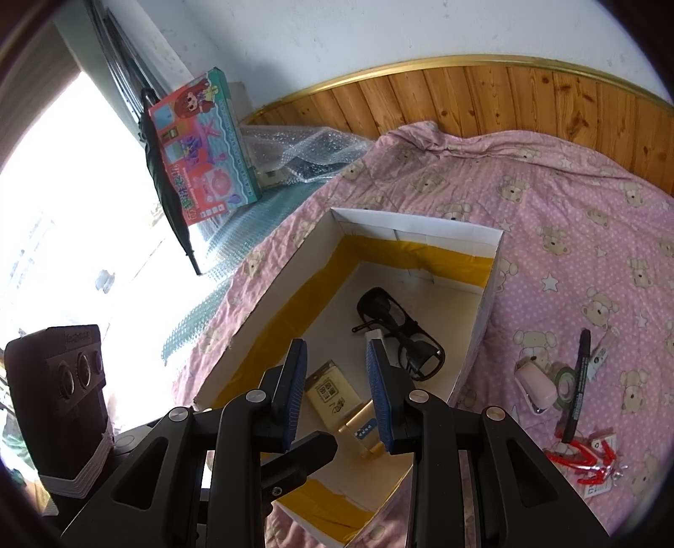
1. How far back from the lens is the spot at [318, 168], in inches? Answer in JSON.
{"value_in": 26.3}
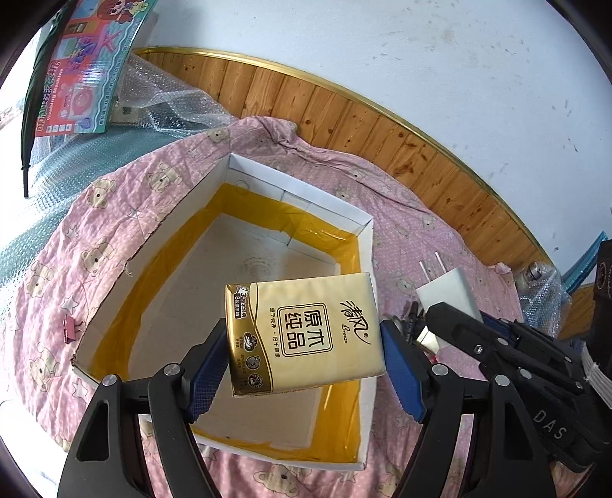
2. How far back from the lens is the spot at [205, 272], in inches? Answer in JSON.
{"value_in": 12.0}
